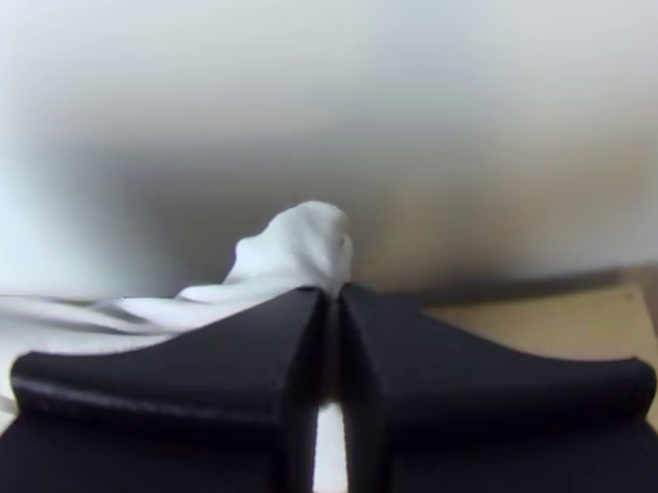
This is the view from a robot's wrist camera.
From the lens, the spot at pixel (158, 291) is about 63.5 cm away.
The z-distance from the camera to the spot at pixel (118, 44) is 32.8 cm.
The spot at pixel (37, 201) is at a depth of 49.7 cm.
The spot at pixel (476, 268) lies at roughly 54.4 cm from the camera.
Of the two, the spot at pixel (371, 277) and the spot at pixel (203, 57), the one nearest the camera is the spot at pixel (203, 57).
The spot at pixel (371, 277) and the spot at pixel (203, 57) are 33.6 cm apart.
